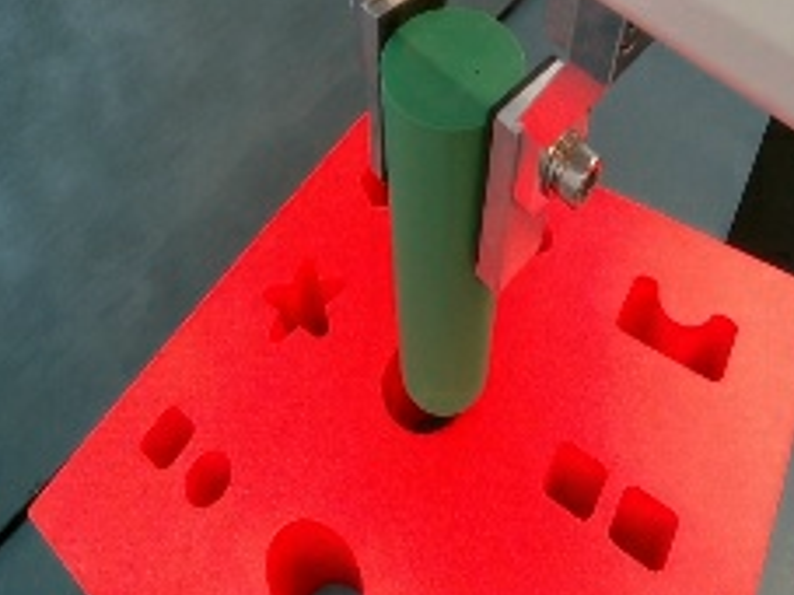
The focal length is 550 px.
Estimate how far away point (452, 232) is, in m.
0.130
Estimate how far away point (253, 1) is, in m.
0.327
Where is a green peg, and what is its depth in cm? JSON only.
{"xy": [442, 229], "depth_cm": 12.9}
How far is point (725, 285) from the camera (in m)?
0.226
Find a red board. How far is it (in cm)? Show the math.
Location: (330, 439)
Endpoints: (124, 398), (763, 553)
Span in pixels = √((763 − 124)² + (553 − 398)²) = 658 px
Real span ≈ 24.2 cm
Distance from the camera = focal length × real span ÷ span in pixels = 550 × 24.2 ÷ 658 = 20.2 cm
